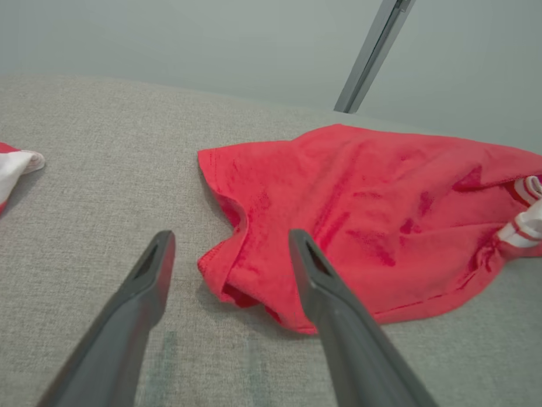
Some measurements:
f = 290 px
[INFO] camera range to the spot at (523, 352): 20.5 cm
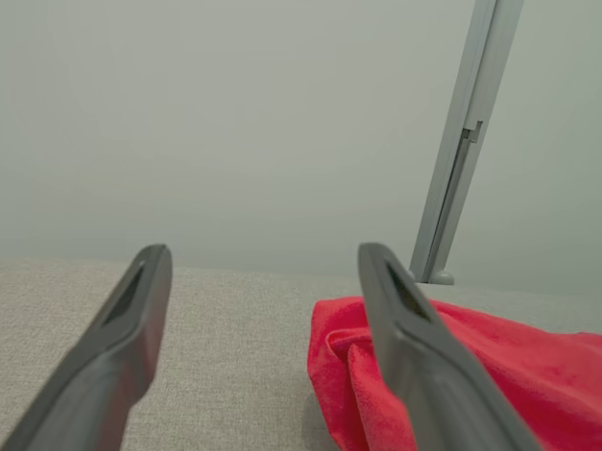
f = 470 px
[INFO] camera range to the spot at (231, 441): 26.3 cm
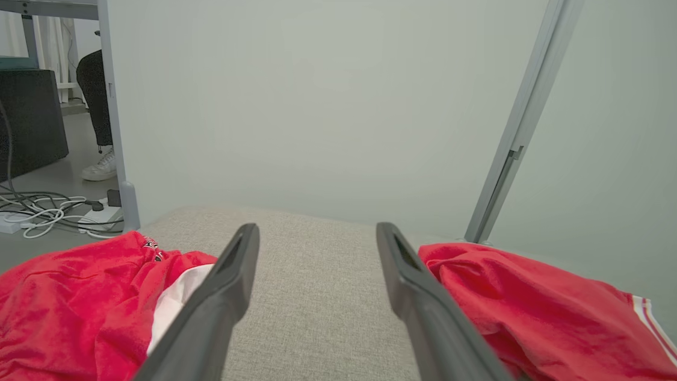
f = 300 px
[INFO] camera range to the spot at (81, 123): 218.0 cm
